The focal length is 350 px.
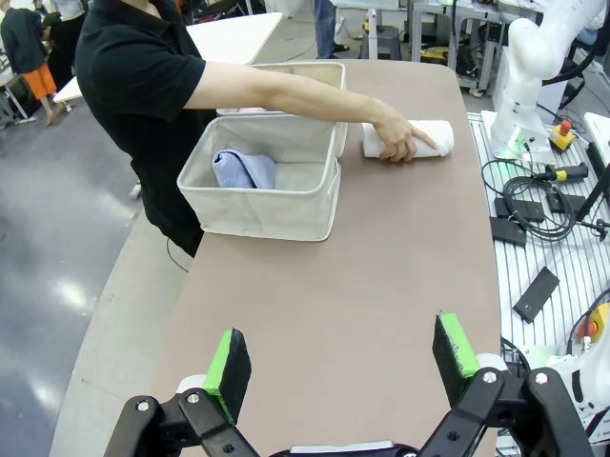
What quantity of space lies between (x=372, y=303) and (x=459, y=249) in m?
0.102

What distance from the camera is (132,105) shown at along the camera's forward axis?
0.272 metres

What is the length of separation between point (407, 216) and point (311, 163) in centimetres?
12.2

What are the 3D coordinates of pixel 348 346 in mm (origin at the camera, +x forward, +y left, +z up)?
(275, -42, -91)

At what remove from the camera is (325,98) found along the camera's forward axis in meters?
0.299

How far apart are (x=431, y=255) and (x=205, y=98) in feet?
0.824

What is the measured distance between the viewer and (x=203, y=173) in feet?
1.117

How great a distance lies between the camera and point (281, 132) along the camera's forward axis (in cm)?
34.9

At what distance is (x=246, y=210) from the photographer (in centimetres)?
32.3

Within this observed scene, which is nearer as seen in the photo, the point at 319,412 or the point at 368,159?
the point at 319,412

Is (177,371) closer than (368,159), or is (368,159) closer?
(177,371)

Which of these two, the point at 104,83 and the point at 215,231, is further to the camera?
the point at 215,231

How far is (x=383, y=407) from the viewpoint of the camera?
0.241 m

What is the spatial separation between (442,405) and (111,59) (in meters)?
0.398

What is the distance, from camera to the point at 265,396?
25.9 centimetres

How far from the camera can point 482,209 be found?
0.329 meters

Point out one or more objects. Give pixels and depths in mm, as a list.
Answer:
- bins (266, 204): 311 mm

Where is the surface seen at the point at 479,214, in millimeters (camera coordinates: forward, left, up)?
(323, -188, 22)
